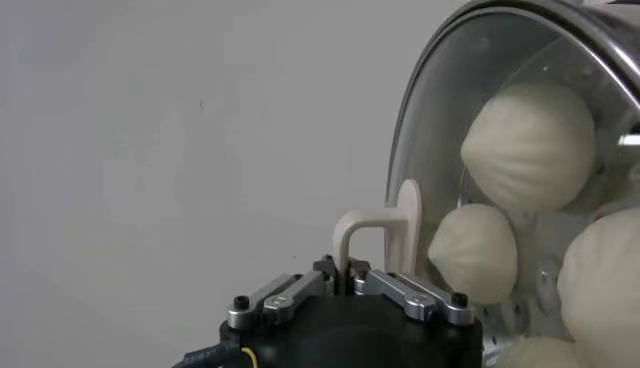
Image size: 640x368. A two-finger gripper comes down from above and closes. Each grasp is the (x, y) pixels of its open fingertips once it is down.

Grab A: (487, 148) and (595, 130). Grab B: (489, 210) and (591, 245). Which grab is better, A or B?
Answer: A

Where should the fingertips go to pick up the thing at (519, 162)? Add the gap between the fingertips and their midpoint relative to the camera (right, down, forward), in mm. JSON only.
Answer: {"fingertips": [[511, 217], [532, 72]], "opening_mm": 89, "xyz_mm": [124, -25, 202]}

